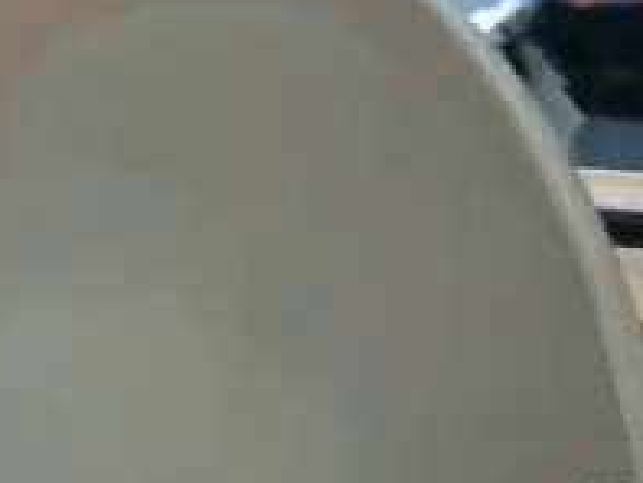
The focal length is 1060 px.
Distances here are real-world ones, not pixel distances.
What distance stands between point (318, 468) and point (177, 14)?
6.9 centimetres

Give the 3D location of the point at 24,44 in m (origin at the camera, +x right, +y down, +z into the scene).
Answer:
(-0.044, -0.030, 0.182)

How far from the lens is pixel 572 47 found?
1.161m

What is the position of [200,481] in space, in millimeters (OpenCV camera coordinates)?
(-17, 36, 163)

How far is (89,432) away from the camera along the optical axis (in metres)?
0.177

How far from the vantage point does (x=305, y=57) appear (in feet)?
0.491

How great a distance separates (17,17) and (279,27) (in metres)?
0.049

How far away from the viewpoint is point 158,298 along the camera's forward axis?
17.1cm

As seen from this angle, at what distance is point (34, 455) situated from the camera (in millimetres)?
182

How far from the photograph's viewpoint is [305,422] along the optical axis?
0.152m

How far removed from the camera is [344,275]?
0.483 feet

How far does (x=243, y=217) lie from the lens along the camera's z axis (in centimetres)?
16.0

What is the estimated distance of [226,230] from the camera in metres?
0.162

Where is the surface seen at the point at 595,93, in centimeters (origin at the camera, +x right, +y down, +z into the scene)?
(31.7, -17.3, 120.8)
